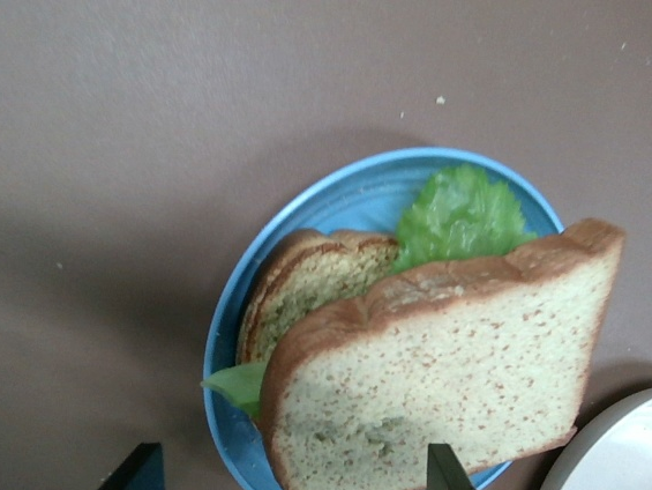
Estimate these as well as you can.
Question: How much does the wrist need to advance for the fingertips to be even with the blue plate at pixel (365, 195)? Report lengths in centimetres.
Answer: 3.9cm.

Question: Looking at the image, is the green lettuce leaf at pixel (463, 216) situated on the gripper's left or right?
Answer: Right, no doubt.

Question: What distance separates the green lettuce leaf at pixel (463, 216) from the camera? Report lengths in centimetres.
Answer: Looks like 18.7cm.

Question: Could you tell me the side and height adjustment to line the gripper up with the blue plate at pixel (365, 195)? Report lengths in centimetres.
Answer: I'd say 2.8cm to the right and 9.7cm up.

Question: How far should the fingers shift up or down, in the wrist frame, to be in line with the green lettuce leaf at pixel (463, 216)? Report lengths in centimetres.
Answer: The green lettuce leaf at pixel (463, 216) is 8.7cm up.

